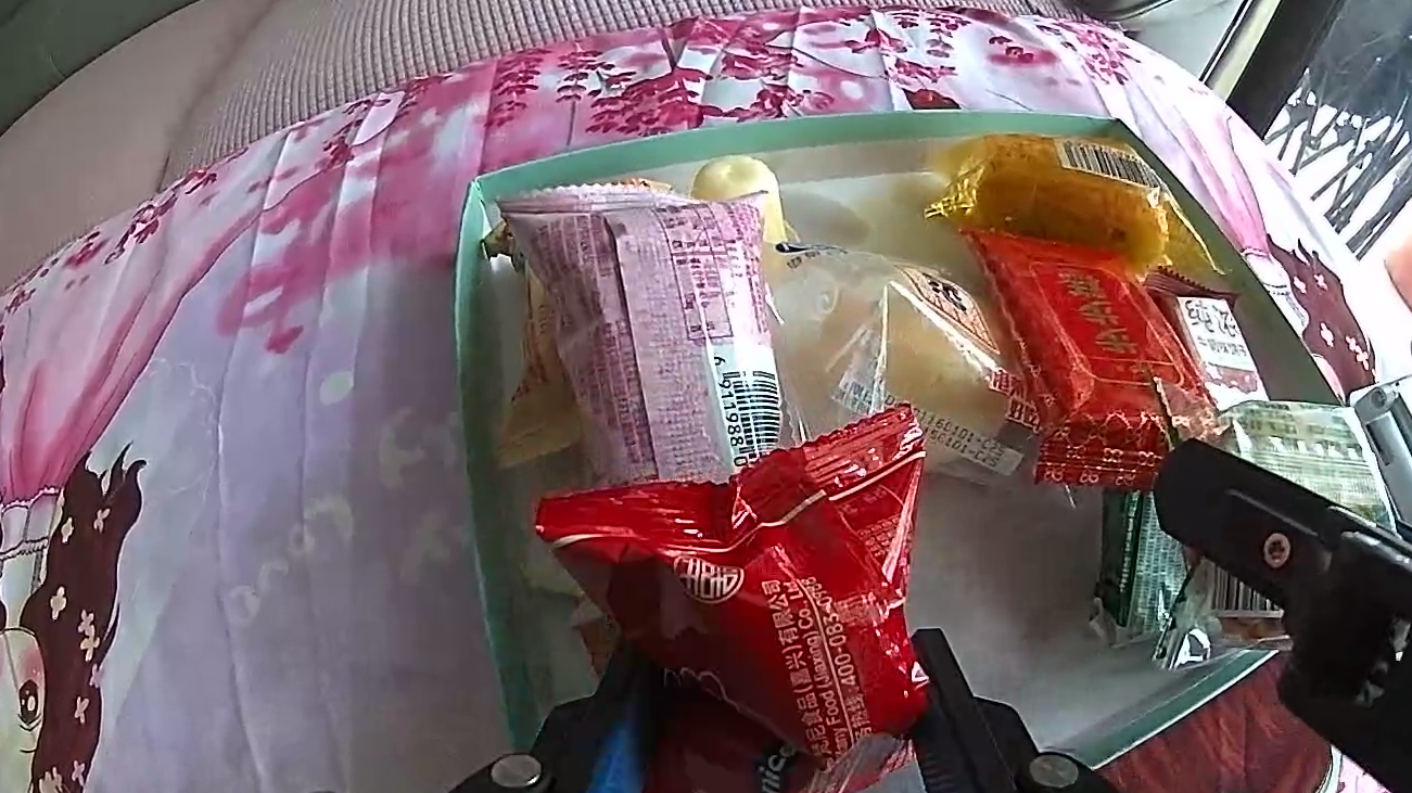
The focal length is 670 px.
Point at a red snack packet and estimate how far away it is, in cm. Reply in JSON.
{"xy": [764, 585], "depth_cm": 9.0}
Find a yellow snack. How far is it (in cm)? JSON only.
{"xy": [1095, 193], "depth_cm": 19.8}
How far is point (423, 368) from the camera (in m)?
0.199
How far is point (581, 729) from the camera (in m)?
0.083
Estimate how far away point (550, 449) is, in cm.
16.3
